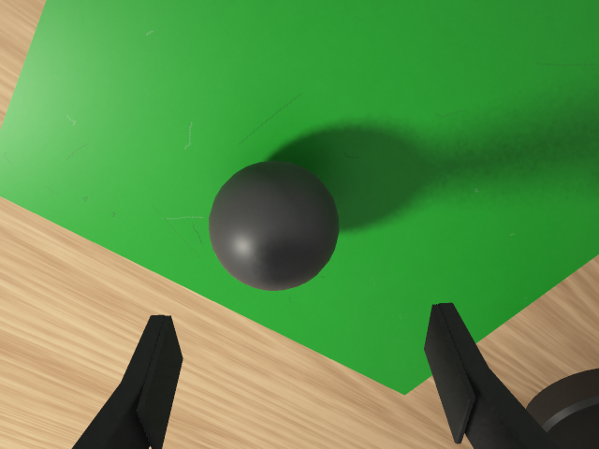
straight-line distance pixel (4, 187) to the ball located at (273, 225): 14 centimeters.
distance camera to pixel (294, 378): 29 centimeters.
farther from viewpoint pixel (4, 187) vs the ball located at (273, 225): Pixel (4, 187).
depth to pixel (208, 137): 19 centimeters.
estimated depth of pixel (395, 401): 30 centimeters.
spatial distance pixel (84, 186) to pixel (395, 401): 24 centimeters.
